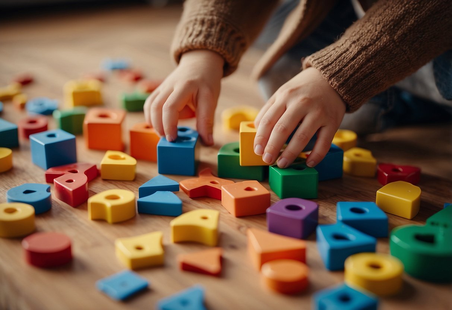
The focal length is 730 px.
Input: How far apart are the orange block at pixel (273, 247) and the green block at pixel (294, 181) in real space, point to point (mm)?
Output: 98 mm
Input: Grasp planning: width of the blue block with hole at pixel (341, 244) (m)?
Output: 0.031 m
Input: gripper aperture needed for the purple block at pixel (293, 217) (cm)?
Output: 3.7 cm
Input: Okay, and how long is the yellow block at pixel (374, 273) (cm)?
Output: 3.8 cm
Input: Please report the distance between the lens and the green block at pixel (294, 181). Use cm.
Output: 57.6 cm
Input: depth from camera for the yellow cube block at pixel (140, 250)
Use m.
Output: 0.497 m
